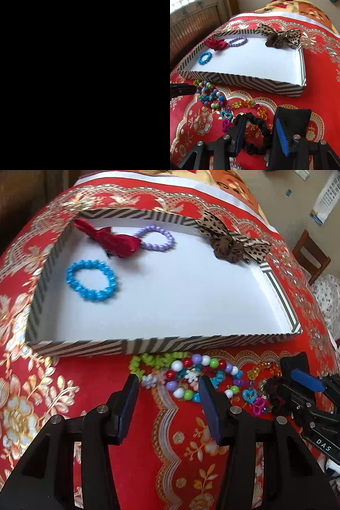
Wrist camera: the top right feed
Which lies at a shorter distance from the camera: the black pouch at (292, 118) or the red floral bedspread at (332, 95)? Answer: Looking at the black pouch at (292, 118) and the red floral bedspread at (332, 95), what sits nearer the lens is the black pouch.
0.26 m: is the point at (324, 77) farther than that from the camera? (yes/no) Answer: No.
what is distance between the black scrunchie at (258, 133) and the black pouch at (292, 118)
Roughly is fine. Answer: Taking depth into account, the black scrunchie at (258, 133) and the black pouch at (292, 118) are 0.06 m apart.
If you stretched a string from the red floral bedspread at (332, 95) straight to the point at (298, 116), how long would it be? Roughly is fine. Answer: A string stretched from the red floral bedspread at (332, 95) to the point at (298, 116) would measure 0.12 m.
What is the depth value of the black scrunchie at (258, 133)? Roughly is fine. Answer: Looking through the camera, the black scrunchie at (258, 133) is about 0.12 m away.
